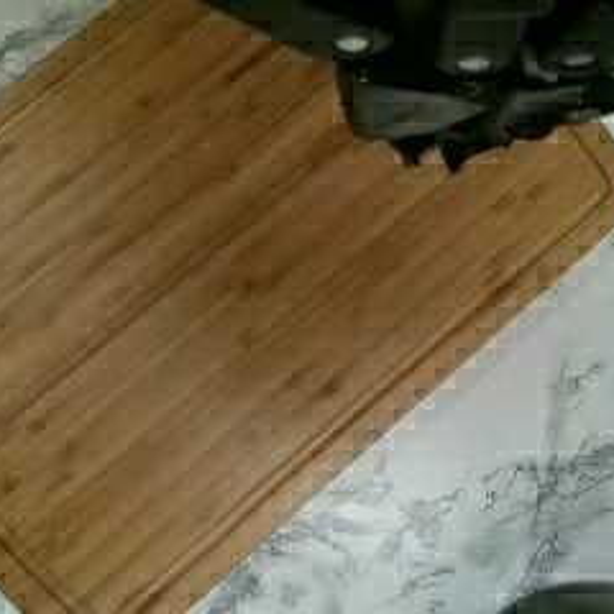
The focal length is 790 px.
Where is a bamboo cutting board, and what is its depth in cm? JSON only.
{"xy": [198, 318], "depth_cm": 43.8}
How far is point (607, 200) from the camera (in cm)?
44.2
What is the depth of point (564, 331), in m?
0.446
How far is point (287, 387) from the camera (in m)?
0.430
